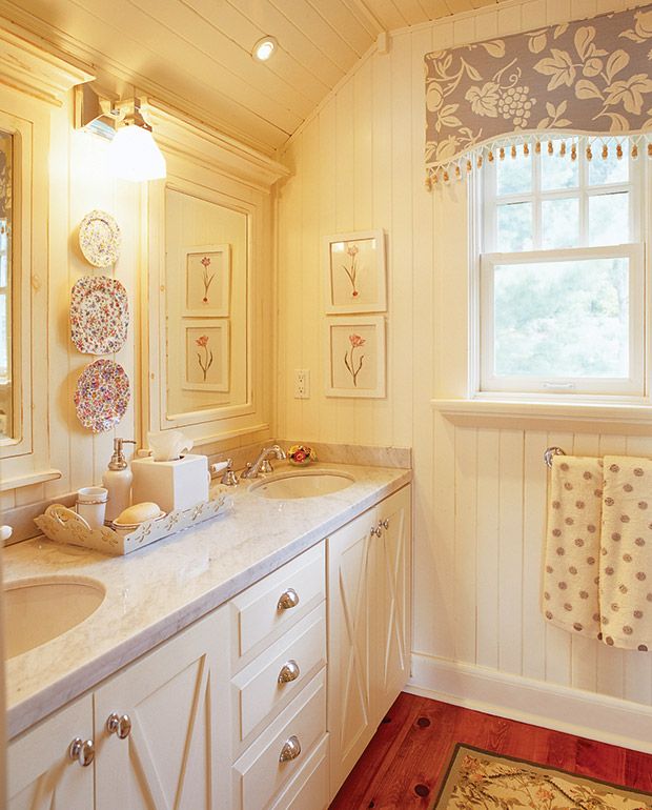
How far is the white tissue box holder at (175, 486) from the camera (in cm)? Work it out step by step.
Edges: (131, 483), (210, 483)
Actual span ≈ 20.2 cm
Apparent span = 210 - 131 = 79 px
Focal length ≈ 620 px
Distance from the camera = focal length × actual span / apparent span = 620 × 20.2 / 79 = 158.5 cm
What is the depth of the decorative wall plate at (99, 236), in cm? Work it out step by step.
Edges: (99, 210), (99, 269)
Actual span ≈ 15.7 cm
Apparent span = 269 - 210 = 59 px
Distance from the camera = focal length × actual span / apparent span = 620 × 15.7 / 59 = 165.0 cm
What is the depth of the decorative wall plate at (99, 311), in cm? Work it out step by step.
Edges: (99, 276), (99, 355)
Actual span ≈ 21.5 cm
Apparent span = 355 - 276 = 79 px
Distance from the camera = focal length × actual span / apparent span = 620 × 21.5 / 79 = 168.7 cm
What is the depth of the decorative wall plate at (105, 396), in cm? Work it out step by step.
Edges: (99, 358), (99, 433)
Actual span ≈ 20.4 cm
Apparent span = 433 - 358 = 75 px
Distance from the camera = focal length × actual span / apparent span = 620 × 20.4 / 75 = 168.6 cm
